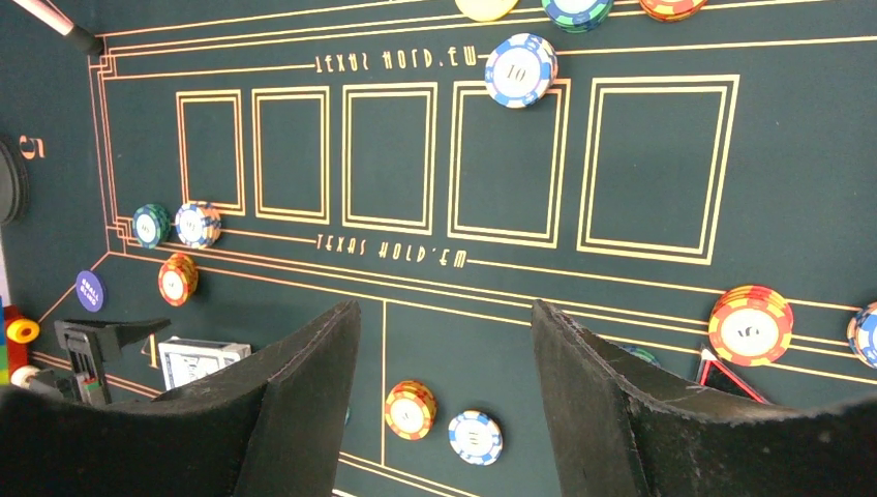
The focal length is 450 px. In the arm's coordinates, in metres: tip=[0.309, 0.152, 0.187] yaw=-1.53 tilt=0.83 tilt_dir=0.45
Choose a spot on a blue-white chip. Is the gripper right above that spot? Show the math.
Blue-white chip: at (477, 438)
Spot straight below the gripper: (544, 277)
Error right in the image ~ -0.048 m
Error up in the image ~ -0.121 m
Image right, in the arm's axes = (cos(yaw), sin(yaw)) = (cos(-1.53), sin(-1.53)) = (0.041, -0.999)
Image up, in the arm's axes = (-sin(yaw), cos(yaw)) = (0.999, 0.041)
Move = error right * image right + error up * image up = -0.048 * (0.041, -0.999) + (-0.121) * (0.999, 0.041) = (-0.123, 0.043) m
Target = tip + move = (0.309, 0.152) + (-0.123, 0.043) = (0.186, 0.195) m
Distance to move = sqrt((-0.123)**2 + 0.043**2) = 0.130 m
Lined up (within 0.02 m)? 0.130 >= 0.02, so no
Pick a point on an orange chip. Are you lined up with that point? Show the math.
Orange chip: at (412, 408)
Spot straight below the gripper: (544, 277)
Error right in the image ~ -0.099 m
Error up in the image ~ -0.105 m
Image right, in the arm's axes = (cos(yaw), sin(yaw)) = (cos(-1.53), sin(-1.53)) = (0.041, -0.999)
Image up, in the arm's axes = (-sin(yaw), cos(yaw)) = (0.999, 0.041)
Move = error right * image right + error up * image up = -0.099 * (0.041, -0.999) + (-0.105) * (0.999, 0.041) = (-0.109, 0.095) m
Target = tip + move = (0.309, 0.152) + (-0.109, 0.095) = (0.200, 0.247) m
Distance to move = sqrt((-0.109)**2 + 0.095**2) = 0.145 m
Lined up (within 0.02 m)? 0.145 >= 0.02, so no
